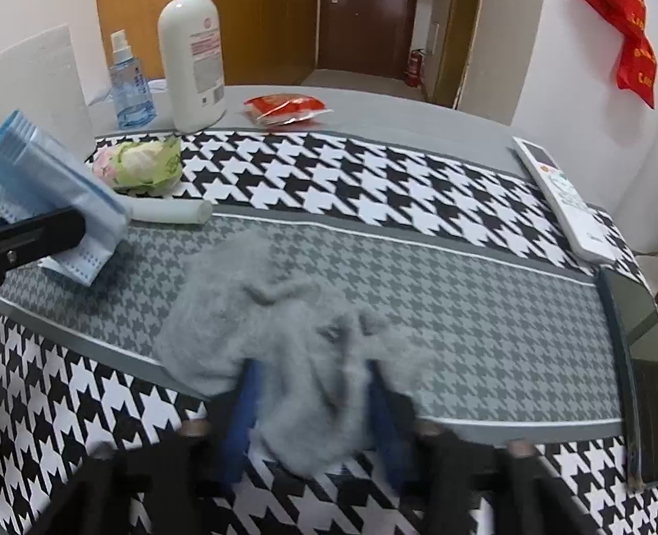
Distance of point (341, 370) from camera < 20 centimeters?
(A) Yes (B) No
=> A
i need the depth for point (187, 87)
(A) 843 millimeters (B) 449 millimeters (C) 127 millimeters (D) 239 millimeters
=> D
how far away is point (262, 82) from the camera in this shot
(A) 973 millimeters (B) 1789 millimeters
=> B
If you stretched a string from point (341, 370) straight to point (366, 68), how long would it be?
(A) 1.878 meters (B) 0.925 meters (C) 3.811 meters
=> C
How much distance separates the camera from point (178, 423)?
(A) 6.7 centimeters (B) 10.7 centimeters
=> B
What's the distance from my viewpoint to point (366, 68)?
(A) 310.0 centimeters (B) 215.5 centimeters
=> A
